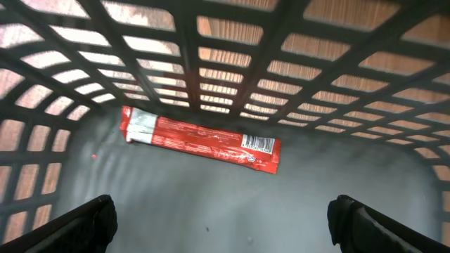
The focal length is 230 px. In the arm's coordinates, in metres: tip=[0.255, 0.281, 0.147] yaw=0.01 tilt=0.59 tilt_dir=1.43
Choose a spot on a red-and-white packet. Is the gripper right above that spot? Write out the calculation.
Red-and-white packet: at (247, 150)
Where the gripper would land: (211, 178)
Offset right in the image ≈ 0.034 m
Offset up in the image ≈ 0.027 m
Image right, in the arm's axes = (cos(yaw), sin(yaw)) = (cos(0.01), sin(0.01)) = (1.000, 0.010)
Image up, in the arm's axes = (-sin(yaw), cos(yaw)) = (-0.010, 1.000)
Move = offset right · image right + offset up · image up = 0.034 · (1.000, 0.010) + 0.027 · (-0.010, 1.000) = (0.034, 0.027) m
Goal = tip + move = (0.255, 0.281) + (0.034, 0.027) = (0.289, 0.308) m
Length of the move = √(0.034² + 0.027²) = 0.043 m
Lined up (within 0.02 m)? 0.043 ≥ 0.02, so no
